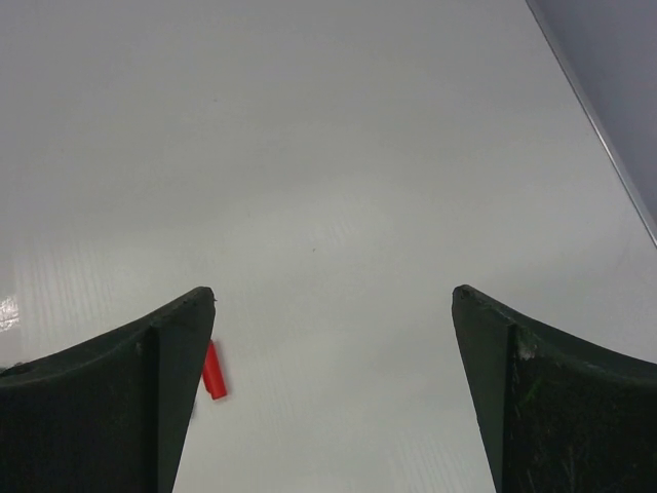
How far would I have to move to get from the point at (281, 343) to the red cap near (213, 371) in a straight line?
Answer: Approximately 0.053 meters.
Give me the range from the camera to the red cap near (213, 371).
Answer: 0.288 meters from the camera.
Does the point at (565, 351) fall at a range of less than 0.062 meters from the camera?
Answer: Nope.
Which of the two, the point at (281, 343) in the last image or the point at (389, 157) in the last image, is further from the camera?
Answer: The point at (389, 157) in the last image, by depth.
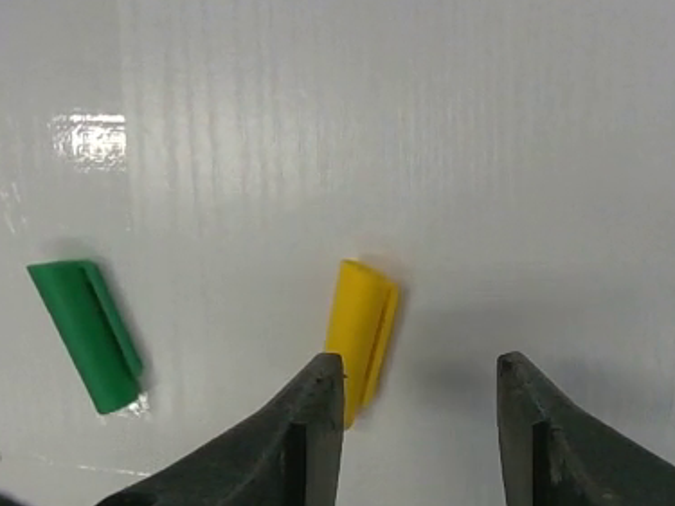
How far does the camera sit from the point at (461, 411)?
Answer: 0.169 meters, roughly.
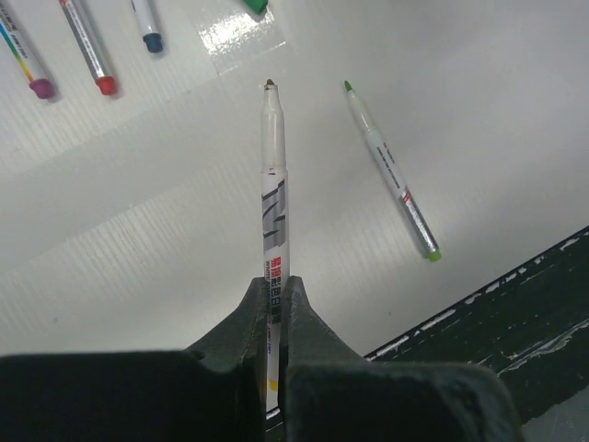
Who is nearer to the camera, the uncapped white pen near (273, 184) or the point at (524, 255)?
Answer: The uncapped white pen near (273, 184) is closer.
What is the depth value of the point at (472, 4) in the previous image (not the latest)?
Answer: That's 0.152 meters.
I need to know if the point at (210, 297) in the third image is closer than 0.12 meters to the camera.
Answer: Nope.
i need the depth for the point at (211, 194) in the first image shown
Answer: Estimated at 0.333 meters.
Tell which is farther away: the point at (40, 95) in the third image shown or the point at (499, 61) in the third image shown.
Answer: The point at (499, 61) in the third image shown, it's more distant.
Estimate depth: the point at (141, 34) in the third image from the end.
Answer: 0.371 meters.
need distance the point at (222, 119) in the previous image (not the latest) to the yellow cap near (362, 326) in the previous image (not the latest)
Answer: Best guess: 0.059 meters.
